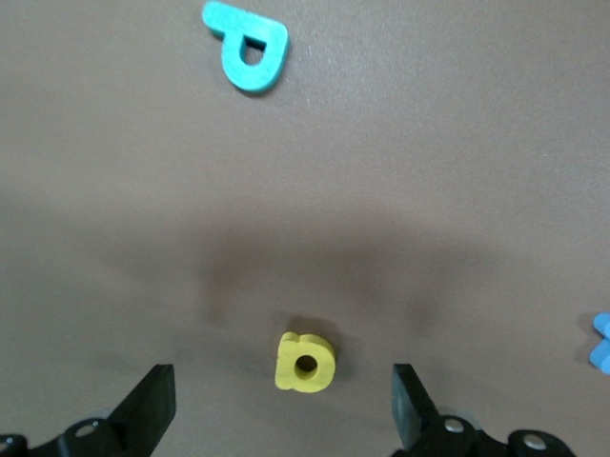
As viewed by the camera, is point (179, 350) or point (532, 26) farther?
point (179, 350)

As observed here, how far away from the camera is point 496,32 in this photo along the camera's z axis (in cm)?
13.2

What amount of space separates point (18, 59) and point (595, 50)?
21.4 centimetres

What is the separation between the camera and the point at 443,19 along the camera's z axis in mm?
132

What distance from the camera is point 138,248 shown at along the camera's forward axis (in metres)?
0.155

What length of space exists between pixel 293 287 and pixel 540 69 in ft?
0.412

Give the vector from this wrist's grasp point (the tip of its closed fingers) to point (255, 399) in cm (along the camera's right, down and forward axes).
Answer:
(-1.4, 1.4, 0.4)

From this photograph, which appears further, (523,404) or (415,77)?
(523,404)

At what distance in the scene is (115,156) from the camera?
147mm

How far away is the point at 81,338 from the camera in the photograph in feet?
0.542

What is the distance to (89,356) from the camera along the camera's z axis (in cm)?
16.7

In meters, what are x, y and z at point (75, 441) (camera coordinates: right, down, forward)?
(-0.062, 0.056, 0.098)

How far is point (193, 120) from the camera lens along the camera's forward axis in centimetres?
14.3

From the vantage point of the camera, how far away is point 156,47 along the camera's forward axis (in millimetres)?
138

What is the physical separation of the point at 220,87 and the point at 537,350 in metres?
0.171

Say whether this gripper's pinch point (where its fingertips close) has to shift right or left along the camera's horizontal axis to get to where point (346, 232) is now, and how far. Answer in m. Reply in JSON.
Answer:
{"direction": "right", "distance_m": 0.026}

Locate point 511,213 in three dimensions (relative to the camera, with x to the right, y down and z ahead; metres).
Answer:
(0.081, -0.008, 0.146)

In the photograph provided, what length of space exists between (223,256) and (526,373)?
0.464 feet

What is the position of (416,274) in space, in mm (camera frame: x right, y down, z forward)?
(45, 17, 153)

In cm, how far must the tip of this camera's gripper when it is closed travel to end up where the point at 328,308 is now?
3.6

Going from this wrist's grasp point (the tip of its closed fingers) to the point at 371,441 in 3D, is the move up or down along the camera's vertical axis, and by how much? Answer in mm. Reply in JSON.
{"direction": "down", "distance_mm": 35}

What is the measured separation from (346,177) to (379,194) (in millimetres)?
15

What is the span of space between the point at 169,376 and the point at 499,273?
5.48 inches

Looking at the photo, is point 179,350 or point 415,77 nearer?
point 415,77

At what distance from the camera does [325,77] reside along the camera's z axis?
0.452 feet
